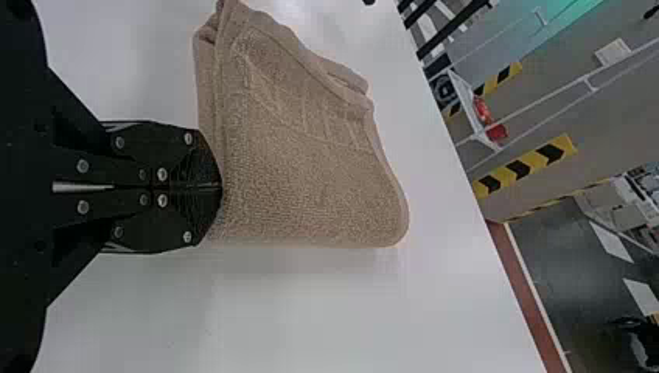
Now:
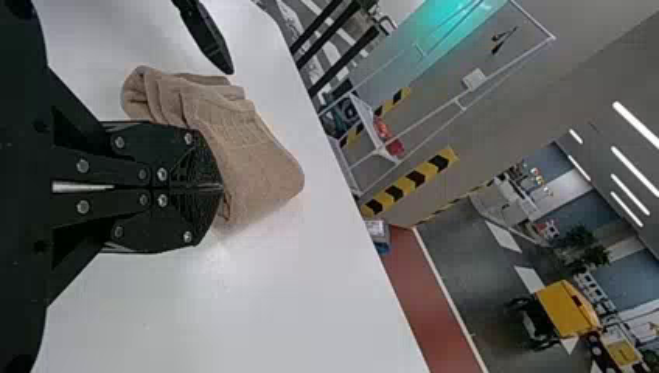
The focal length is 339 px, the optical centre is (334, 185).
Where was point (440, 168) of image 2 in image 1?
[551, 160]
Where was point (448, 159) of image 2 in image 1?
[563, 149]
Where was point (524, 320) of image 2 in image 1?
[632, 344]
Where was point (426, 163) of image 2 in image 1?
[533, 153]
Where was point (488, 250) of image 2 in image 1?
[592, 258]
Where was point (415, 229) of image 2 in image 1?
[507, 225]
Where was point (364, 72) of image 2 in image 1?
[464, 47]
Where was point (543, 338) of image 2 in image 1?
[657, 369]
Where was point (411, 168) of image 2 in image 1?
[513, 157]
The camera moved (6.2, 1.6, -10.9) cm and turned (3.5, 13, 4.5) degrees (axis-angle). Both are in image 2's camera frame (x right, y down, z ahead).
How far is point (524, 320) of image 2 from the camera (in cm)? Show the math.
In image 1: (632, 344)
Lens distortion: small
Corrected for the turn = (632, 344) rotated by (-3.5, -13, -4.5) degrees = (532, 325)
Disparity in x = 532 - 524 = 8 px, too small to triangulate
Depth ≈ 446.8 cm
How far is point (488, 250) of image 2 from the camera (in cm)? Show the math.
In image 1: (592, 258)
Lens distortion: small
Corrected for the turn = (592, 258) rotated by (-3.5, -13, -4.5) degrees = (494, 254)
Disparity in x = 494 - 488 = 6 px, too small to triangulate
Depth ≈ 529.5 cm
